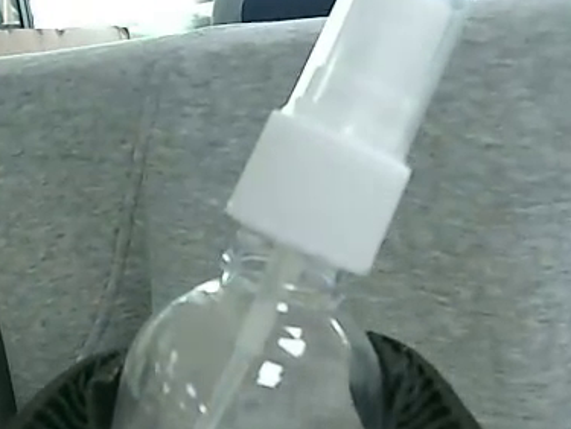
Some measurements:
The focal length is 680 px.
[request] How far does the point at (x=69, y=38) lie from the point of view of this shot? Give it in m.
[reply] About 1.129 m
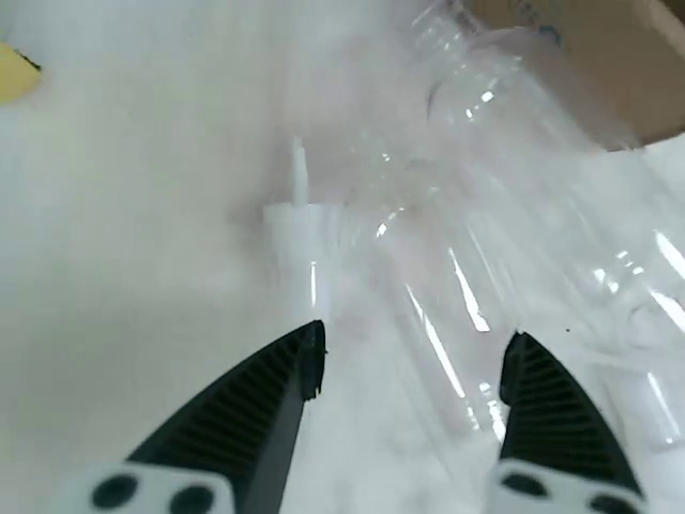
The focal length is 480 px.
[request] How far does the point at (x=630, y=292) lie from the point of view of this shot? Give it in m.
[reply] About 0.156 m
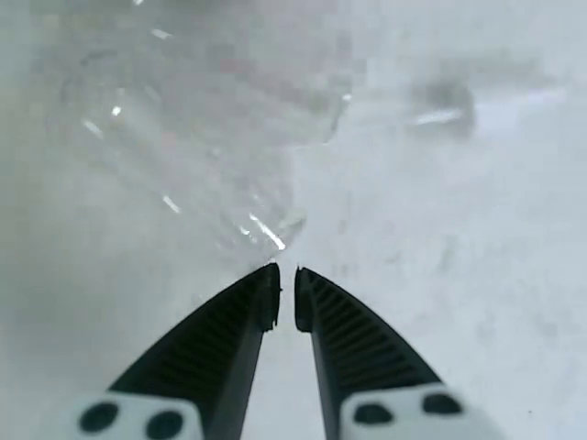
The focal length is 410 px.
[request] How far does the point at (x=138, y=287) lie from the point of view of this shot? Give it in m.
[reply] About 0.197 m
